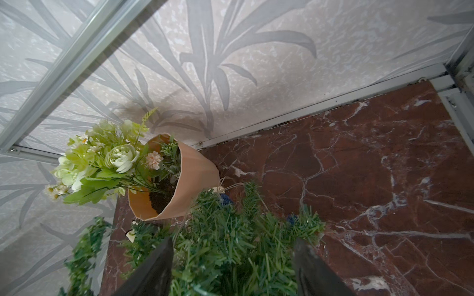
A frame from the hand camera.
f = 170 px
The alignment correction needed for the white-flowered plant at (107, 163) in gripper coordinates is 23.2 centimetres to the left and 7.3 centimetres down.
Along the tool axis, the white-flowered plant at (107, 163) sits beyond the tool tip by 20.1 centimetres.
